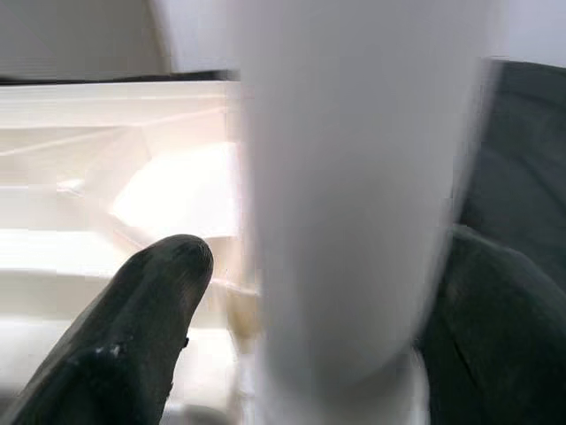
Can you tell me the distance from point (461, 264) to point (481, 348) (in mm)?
16

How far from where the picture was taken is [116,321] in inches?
2.36

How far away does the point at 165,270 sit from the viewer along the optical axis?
0.074m

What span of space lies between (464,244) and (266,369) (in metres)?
0.049

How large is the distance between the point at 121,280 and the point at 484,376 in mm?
70

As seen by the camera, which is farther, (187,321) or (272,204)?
(187,321)

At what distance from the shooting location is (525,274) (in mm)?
66

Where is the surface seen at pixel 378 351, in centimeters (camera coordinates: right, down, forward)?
(1.7, 2.6, 6.4)

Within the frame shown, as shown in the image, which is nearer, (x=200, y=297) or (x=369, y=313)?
(x=369, y=313)

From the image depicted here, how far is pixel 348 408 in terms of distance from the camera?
2.68 inches

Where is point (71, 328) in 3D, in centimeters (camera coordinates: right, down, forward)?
(-3.6, 2.1, 6.1)

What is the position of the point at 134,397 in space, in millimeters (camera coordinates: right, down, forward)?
(-24, 31, 58)

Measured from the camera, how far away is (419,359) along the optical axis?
0.074 m

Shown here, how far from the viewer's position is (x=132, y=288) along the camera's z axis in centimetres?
6.7

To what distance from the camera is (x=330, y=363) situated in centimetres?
6.4

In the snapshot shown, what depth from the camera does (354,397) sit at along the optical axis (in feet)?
0.221

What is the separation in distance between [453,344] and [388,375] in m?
0.014

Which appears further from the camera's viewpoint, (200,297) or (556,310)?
(200,297)

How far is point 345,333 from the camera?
0.198 ft

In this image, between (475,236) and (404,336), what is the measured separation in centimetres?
2.8
